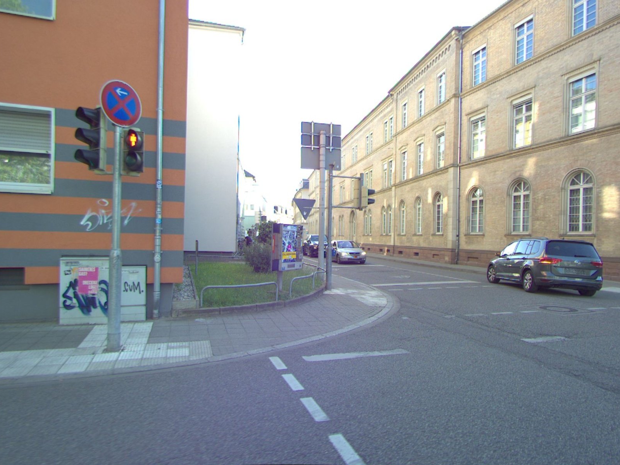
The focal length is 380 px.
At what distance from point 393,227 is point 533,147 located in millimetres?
14524

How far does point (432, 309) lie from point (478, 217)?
53.8 feet

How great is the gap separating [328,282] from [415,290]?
2544mm

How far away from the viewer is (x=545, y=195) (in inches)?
732

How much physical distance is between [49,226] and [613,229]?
19.0 meters

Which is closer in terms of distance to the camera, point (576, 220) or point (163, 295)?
point (163, 295)

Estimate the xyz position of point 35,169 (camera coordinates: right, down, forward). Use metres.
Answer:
(-4.79, -1.06, 6.41)

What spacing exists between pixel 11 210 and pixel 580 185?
66.9 feet

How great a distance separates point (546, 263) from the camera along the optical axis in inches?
426

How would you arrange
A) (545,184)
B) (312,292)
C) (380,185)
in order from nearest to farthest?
(312,292)
(545,184)
(380,185)

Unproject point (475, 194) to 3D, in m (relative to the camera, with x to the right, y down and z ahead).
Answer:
(9.73, -2.12, 23.02)

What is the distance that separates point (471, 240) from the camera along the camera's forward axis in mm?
22991

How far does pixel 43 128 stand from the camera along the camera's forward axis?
626 cm

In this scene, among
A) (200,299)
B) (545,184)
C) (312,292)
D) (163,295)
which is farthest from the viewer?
(545,184)

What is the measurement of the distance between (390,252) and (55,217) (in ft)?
95.8

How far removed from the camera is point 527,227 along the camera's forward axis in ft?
63.9

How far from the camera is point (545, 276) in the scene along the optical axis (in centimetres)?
1086

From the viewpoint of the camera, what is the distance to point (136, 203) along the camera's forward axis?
21.3 ft

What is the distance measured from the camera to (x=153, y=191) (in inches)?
256

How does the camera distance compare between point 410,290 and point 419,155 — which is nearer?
point 410,290

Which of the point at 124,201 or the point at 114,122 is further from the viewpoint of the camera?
the point at 124,201

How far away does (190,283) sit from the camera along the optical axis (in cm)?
887

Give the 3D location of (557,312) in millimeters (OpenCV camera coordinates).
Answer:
(5167, 1608, 8279)
